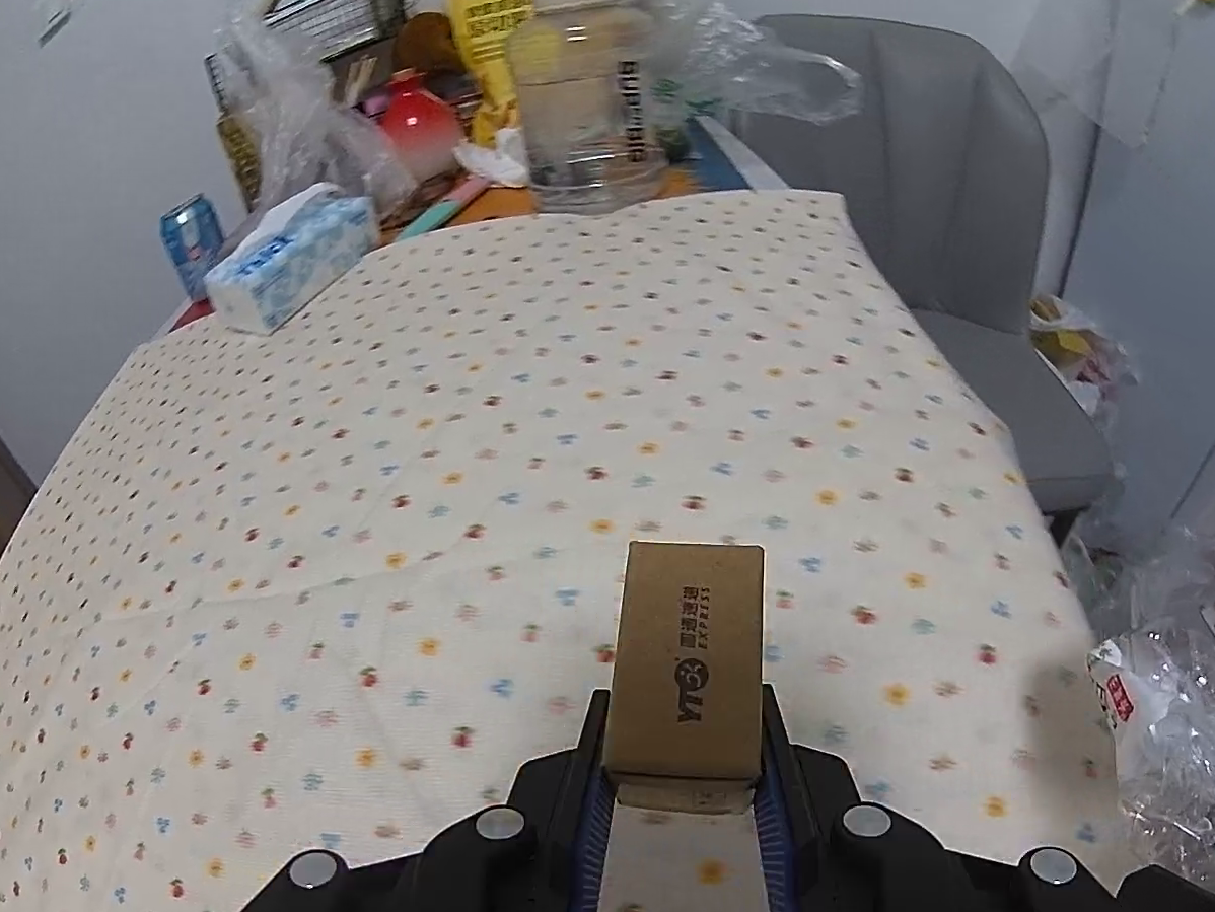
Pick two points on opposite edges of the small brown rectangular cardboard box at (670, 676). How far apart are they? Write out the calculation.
Real size ~ 2.5 cm
Endpoints: (613, 675), (760, 680)
Apparent size = sqrt((760 - 613)**2 + (680 - 675)**2) = 147 px
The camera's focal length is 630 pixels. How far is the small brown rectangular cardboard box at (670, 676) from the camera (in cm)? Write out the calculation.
Depth = focal length * real size / apparent size = 630 * 2.5 / 147 = 10.7 cm
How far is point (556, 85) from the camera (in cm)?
37.6
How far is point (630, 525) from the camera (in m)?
0.244
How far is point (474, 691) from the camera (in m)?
0.203
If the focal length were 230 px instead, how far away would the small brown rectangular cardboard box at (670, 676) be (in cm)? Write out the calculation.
Depth = focal length * real size / apparent size = 230 * 2.5 / 147 = 3.9 cm
